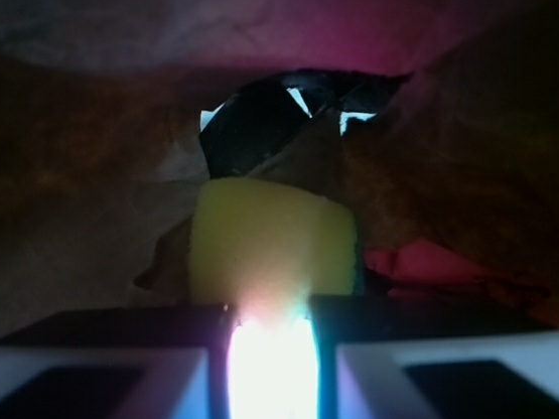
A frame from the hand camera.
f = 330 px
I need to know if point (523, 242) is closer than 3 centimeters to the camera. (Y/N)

N

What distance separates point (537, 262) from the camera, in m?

It's 0.071 meters away.

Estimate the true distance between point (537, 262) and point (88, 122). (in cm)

It's about 10.2 centimeters.

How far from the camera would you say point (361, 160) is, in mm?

It's roughly 84 millimeters from the lens.

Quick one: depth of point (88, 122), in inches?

Estimated at 2.7 inches.

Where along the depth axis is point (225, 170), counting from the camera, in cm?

That's 9.1 centimeters.

